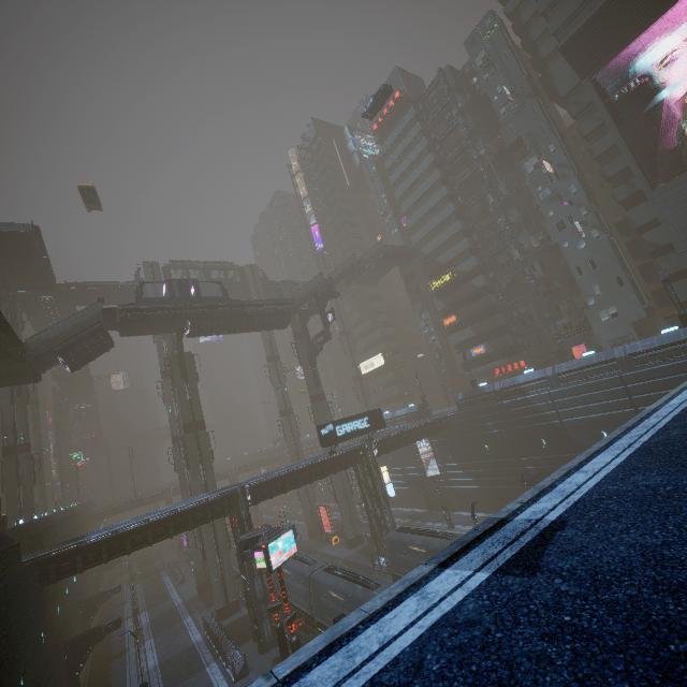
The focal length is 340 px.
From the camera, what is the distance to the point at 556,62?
4178 cm

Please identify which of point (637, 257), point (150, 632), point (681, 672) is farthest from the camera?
point (637, 257)

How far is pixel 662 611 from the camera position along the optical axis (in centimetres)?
305

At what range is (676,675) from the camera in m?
2.46

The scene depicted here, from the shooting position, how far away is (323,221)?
255ft

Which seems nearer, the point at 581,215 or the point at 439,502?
the point at 581,215

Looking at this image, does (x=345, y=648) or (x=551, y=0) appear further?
(x=551, y=0)

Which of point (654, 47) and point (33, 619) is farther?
point (654, 47)

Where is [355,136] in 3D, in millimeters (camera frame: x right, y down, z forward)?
(2785, -46621, 77500)

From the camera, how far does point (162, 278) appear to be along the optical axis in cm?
5175

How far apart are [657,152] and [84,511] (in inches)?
4025

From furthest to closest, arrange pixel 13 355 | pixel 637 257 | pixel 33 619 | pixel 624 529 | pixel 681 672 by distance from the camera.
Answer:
pixel 637 257 → pixel 13 355 → pixel 33 619 → pixel 624 529 → pixel 681 672

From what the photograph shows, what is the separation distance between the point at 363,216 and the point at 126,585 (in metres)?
82.2

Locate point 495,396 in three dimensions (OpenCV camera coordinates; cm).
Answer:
(1686, 590, 3812)

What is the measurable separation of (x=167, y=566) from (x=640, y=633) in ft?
229

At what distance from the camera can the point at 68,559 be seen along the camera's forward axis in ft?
72.4

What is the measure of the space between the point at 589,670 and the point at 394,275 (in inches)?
3095

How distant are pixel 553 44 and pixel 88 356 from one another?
62.4 m

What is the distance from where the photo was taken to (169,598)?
43.3 meters

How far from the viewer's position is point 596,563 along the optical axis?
402 cm

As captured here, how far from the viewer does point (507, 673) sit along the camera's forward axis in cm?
289

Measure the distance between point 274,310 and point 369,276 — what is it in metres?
26.5

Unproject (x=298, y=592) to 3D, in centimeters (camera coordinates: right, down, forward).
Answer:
(-399, 2228, 3080)
